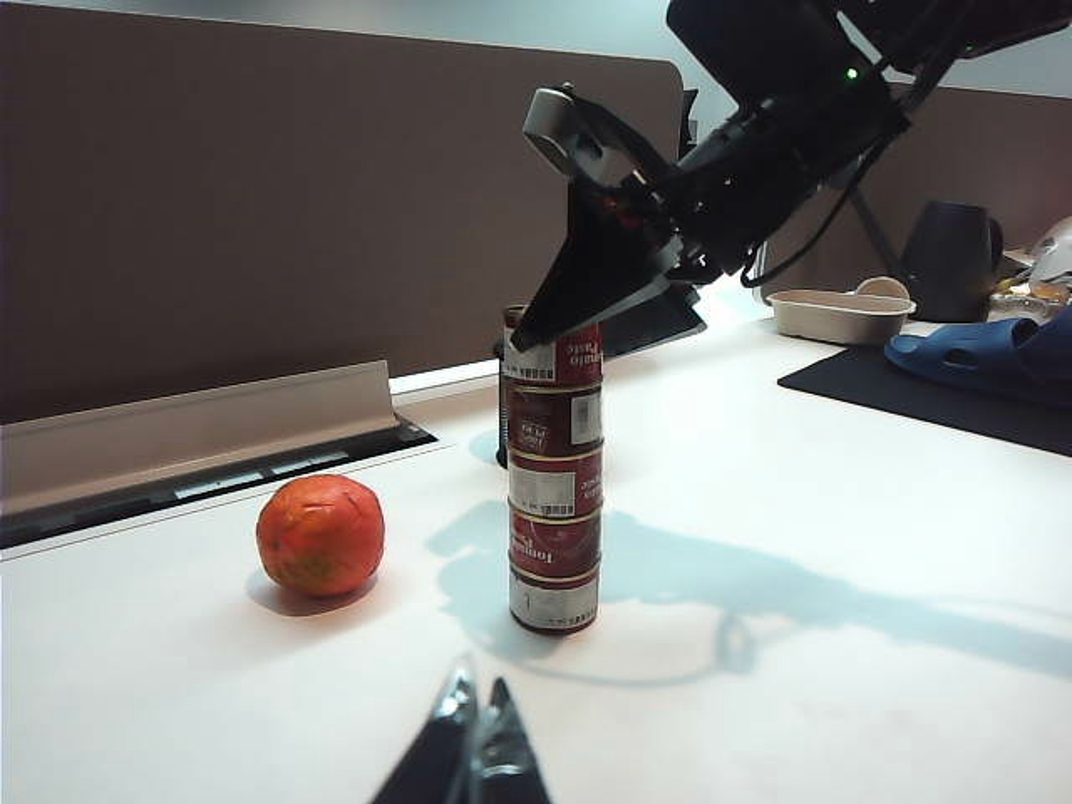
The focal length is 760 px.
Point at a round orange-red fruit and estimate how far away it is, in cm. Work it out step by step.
Position in the image: (322, 523)
Opposite edges: (257, 535), (382, 535)
Span in pixels = 382 − 257 = 125 px
Real span ≈ 6.9 cm
Depth = focal length × real span ÷ span in pixels = 760 × 6.9 ÷ 125 = 42.0 cm
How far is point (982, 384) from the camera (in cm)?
81.8
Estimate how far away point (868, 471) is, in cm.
64.2
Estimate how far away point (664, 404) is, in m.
0.793
